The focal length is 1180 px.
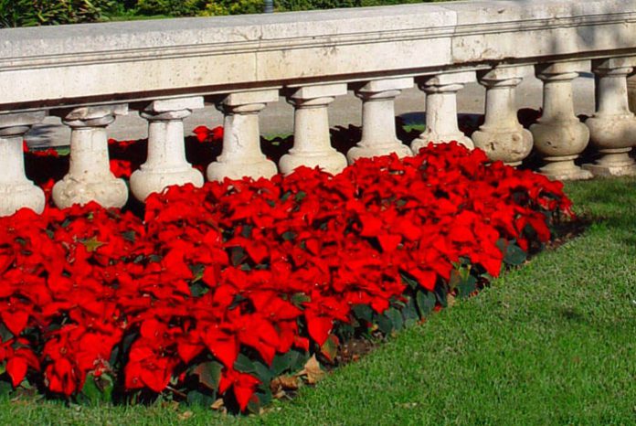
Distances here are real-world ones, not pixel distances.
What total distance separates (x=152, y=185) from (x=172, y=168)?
0.13m

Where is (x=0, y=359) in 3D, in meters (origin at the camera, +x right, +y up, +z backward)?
(-1.14, -0.53, -4.23)

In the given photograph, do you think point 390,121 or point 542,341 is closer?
point 542,341

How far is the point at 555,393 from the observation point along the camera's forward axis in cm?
420

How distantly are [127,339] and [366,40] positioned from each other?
2.30 m

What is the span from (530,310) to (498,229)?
67cm

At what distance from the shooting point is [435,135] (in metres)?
6.53

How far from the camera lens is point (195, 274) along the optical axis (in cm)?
464

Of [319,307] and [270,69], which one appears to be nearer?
[319,307]

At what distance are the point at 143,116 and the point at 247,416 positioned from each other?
1918mm

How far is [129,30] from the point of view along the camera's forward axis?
17.4ft

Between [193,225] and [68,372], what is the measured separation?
3.55 ft

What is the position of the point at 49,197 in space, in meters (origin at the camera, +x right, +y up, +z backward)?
(-1.31, 0.07, -5.75)

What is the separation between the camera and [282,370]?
4.33 metres

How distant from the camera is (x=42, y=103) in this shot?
514 cm

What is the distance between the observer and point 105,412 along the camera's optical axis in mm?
4160

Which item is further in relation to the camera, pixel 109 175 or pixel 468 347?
pixel 109 175

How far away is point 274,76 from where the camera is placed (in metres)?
5.67

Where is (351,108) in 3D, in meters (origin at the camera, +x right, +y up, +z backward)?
(0.37, 1.16, -13.08)

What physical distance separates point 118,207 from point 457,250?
5.24 feet

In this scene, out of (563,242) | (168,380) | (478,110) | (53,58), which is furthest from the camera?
(478,110)

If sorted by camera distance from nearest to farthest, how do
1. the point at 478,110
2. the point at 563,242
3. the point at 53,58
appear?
1. the point at 53,58
2. the point at 563,242
3. the point at 478,110

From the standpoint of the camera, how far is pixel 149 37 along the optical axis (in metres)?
5.23
